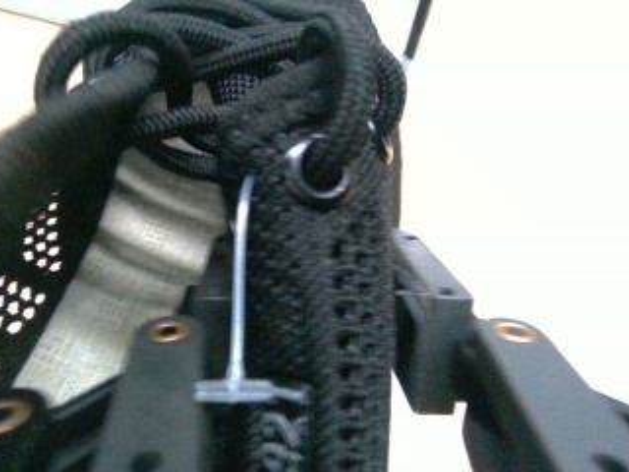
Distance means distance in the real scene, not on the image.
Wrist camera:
the spot at pixel <177, 258> / the spot at pixel <614, 303> distance: 15.3 cm
3D distance between the spot at pixel <576, 69> and the spot at pixel <572, 282>: 12.5 cm
the spot at pixel <576, 69> depth from viewpoint: 22.6 cm
farther from lens, the spot at pixel <533, 126> or the spot at pixel <614, 303>: the spot at pixel <533, 126>
front-most of the spot at pixel <177, 258>, the spot at pixel <223, 166>: the spot at pixel <223, 166>
